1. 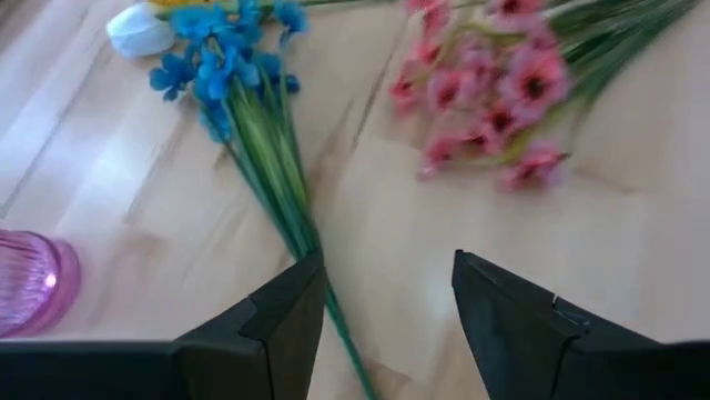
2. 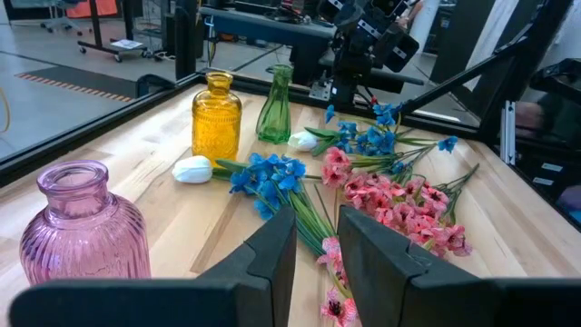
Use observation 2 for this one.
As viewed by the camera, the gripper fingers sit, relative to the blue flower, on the left.
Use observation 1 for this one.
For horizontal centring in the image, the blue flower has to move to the right.
